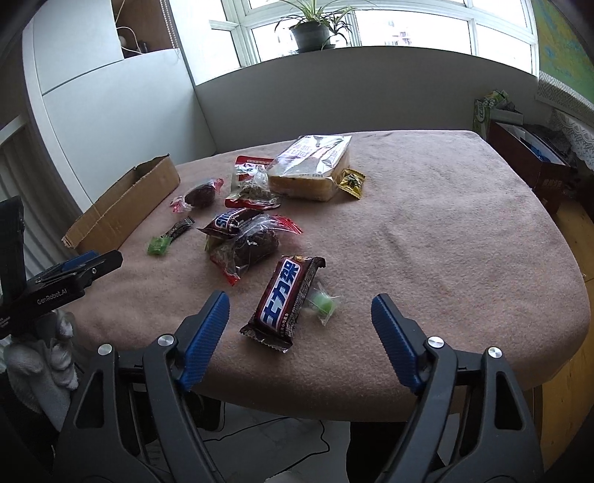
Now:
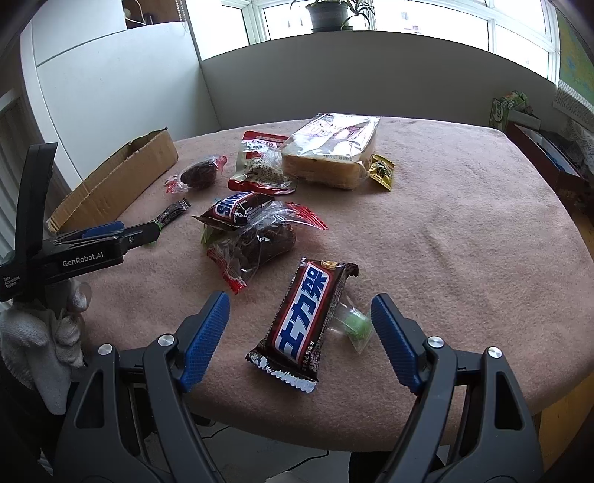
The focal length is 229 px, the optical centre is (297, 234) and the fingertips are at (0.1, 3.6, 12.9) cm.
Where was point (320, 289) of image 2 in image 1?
[293, 276]
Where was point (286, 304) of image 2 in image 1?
[269, 289]
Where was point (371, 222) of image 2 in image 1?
[340, 226]
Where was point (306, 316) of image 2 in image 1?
[283, 296]
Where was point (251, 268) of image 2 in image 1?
[243, 266]
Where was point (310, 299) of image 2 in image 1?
[286, 284]
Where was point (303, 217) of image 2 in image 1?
[283, 226]
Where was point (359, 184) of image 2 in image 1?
[332, 196]
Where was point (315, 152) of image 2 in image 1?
[294, 172]
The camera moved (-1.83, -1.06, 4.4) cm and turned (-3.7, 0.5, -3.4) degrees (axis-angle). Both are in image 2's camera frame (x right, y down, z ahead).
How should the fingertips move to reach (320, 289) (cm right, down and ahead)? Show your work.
Match in image 1: (293, 276)
Lens distortion: small
Corrected for the turn = (293, 276) rotated by (3.7, -0.5, 3.4) degrees = (289, 261)
Shift in x = 289 - 320 = -31 px
Pixels from centre = 289 - 297 = -8 px
Depth = (focal length * move right - pixels from centre * move ahead) / shift = (229 * (-1.83) - (-8) * 4.4) / (-31) = (-419.07 - (-35.2)) / (-31) = -383.87 / (-31) = 12.4 cm
Right of the camera = (x - centre x) * depth / focal length = (320 - 297) * 12.4 / 229 = 1.2 cm
Down from the camera = (y - centre y) * depth / focal length = (289 - 234) * 12.4 / 229 = 3.0 cm
From the fingertips = (right, down, depth) - fingertips = (1.2, 3.0, 12.4) - (0.1, 3.6, 12.9) = (1.1, -0.6, -0.5) cm
Would closing now pinch that exact spot? yes
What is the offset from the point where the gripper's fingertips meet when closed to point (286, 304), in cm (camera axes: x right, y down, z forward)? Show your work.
Match in image 1: (269, 289)
Lens distortion: small
Corrected for the turn = (269, 289) rotated by (3.7, -0.5, 3.4) degrees = (265, 272)
Shift in y = 272 - 304 = -32 px
Pixels from centre = 272 - 234 = 38 px
Depth = (focal length * move down - pixels from centre * move ahead) / shift = (229 * (-1.06) - 38 * 4.4) / (-32) = (-242.74 - 167.2) / (-32) = -409.94 / (-32) = 12.8 cm
Right of the camera = (x - centre x) * depth / focal length = (286 - 297) * 12.8 / 229 = -0.6 cm
Down from the camera = (y - centre y) * depth / focal length = (304 - 234) * 12.8 / 229 = 3.9 cm
From the fingertips = (right, down, depth) - fingertips = (-0.6, 3.9, 12.8) - (0.1, 3.6, 12.9) = (-0.7, 0.3, -0.1) cm
Would closing now pinch that exact spot? yes
